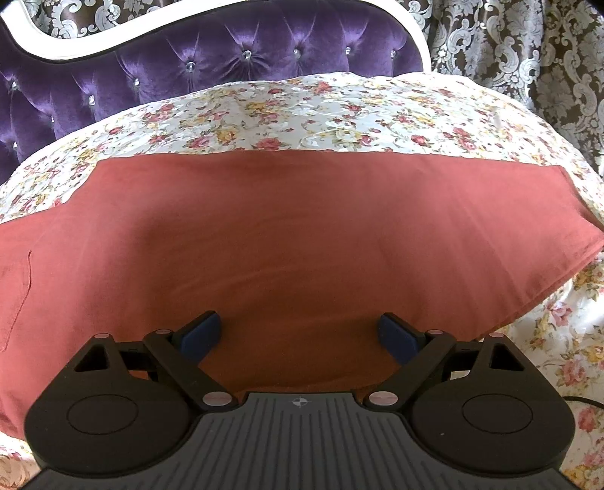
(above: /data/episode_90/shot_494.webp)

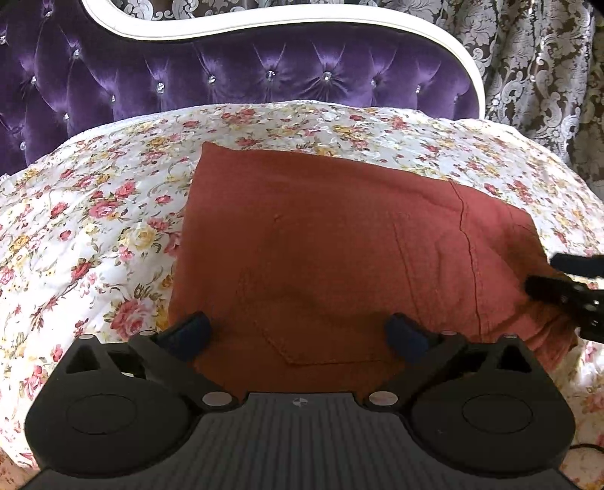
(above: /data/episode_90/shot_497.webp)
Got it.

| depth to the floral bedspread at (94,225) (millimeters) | 196 |
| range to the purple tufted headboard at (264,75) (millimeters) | 400 |
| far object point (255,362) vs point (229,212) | point (229,212) |
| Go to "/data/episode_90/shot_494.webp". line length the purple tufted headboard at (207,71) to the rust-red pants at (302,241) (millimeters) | 386 |
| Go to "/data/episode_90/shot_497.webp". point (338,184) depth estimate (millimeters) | 194 |
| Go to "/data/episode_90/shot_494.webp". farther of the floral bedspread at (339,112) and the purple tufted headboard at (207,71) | purple tufted headboard |
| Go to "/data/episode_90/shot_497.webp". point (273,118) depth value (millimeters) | 369 |
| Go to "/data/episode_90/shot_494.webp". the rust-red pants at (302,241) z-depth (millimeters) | 184 |
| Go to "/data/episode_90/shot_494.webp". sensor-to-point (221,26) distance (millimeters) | 335 |
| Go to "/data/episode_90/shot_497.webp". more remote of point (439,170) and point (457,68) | point (457,68) |
